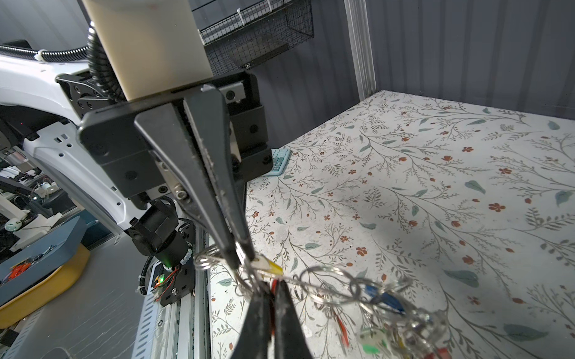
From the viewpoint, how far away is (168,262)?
1.418 feet

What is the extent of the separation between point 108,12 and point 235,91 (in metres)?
0.068

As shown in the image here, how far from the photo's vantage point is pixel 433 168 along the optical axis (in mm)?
423

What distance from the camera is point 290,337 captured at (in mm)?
64

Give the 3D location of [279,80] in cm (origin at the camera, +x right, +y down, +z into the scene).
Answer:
(-2.9, -31.7, 69.8)

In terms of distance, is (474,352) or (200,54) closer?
(200,54)

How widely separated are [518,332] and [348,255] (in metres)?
0.180

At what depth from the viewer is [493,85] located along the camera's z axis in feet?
1.621

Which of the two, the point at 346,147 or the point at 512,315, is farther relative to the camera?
the point at 346,147

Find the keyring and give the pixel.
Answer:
[357, 290]

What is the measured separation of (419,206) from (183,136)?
15.56 inches

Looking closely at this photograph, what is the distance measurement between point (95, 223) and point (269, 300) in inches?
35.86

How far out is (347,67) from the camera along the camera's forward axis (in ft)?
2.561

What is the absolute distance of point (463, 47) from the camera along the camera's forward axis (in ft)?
1.657

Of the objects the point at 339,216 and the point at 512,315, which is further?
the point at 339,216

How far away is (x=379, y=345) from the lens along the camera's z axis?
0.831 ft

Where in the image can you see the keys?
(388, 300)

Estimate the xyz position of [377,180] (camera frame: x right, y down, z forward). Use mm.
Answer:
(185, 2, 450)

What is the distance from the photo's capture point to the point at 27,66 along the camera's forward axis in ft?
0.762
